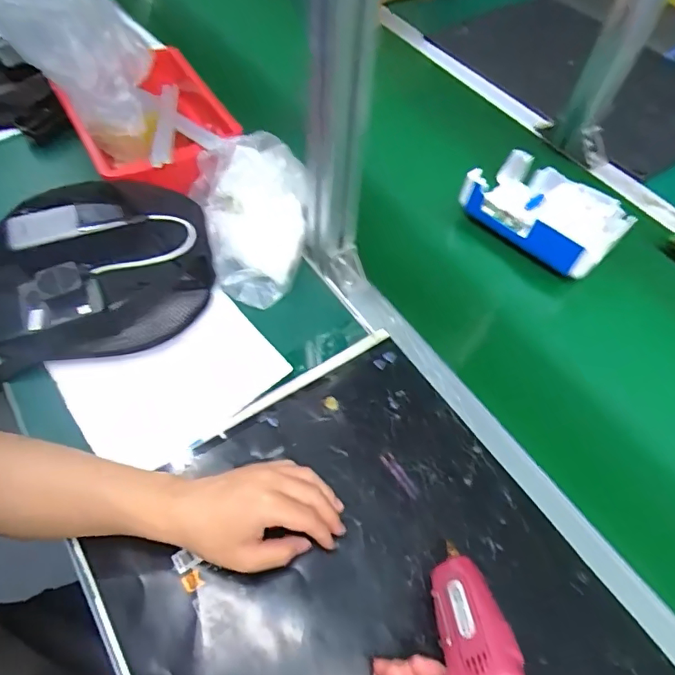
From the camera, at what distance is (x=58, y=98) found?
2.304 ft

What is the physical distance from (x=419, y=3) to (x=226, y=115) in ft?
2.090

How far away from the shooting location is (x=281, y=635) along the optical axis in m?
0.404

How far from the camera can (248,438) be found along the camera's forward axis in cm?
49.9

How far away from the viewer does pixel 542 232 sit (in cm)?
60.0

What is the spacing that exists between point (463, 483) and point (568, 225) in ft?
1.176

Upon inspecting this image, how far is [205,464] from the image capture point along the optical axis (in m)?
0.489

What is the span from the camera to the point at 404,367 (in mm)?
540

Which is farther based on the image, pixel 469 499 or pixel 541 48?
pixel 541 48

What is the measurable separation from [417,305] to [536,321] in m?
0.190

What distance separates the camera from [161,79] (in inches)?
28.59

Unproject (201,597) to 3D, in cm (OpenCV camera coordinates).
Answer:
(-11.2, 21.3, 41.5)

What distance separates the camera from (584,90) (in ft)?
2.298

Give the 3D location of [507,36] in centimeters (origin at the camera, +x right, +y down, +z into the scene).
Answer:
(34.4, -60.9, 102.2)

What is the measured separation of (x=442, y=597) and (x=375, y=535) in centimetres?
9.2

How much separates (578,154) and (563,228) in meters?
0.233

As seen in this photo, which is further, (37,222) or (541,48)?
(541,48)

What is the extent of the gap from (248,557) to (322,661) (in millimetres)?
102

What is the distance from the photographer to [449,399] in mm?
528

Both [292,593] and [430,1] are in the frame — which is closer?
[292,593]

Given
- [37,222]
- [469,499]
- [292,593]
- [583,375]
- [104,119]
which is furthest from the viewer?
[583,375]

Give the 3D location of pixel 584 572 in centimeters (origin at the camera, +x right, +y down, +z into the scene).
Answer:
(21.0, 20.0, 43.0)

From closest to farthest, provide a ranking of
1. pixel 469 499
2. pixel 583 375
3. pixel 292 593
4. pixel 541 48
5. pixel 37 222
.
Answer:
pixel 292 593
pixel 469 499
pixel 37 222
pixel 583 375
pixel 541 48
